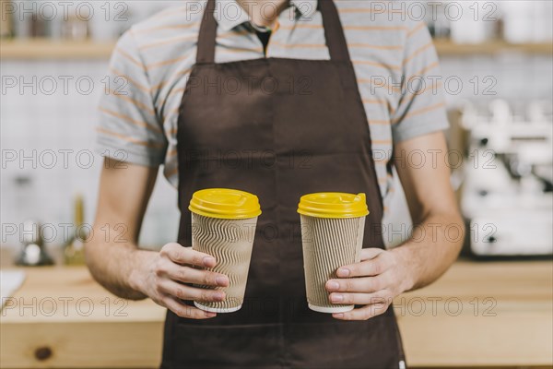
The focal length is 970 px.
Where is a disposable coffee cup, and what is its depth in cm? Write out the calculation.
Location: (225, 240)
Edge pixels: (222, 188), (229, 312)
Size in pixels = √((229 - 222)² + (312 - 188)²) = 124 px
Physical size ≈ 15.8 cm
Distance = focal length · physical size / size in pixels = 970 · 15.8 / 124 = 123.6 cm
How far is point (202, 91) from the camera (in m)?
1.536
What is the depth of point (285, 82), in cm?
153.3
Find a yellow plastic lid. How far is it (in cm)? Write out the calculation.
Location: (225, 204)
Edge pixels: (190, 201), (260, 208)
Size in pixels = √((260 - 190)² + (208 - 201)²) = 70 px
Physical size ≈ 8.9 cm
Distance = focal length · physical size / size in pixels = 970 · 8.9 / 70 = 123.3 cm
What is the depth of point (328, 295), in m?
1.282
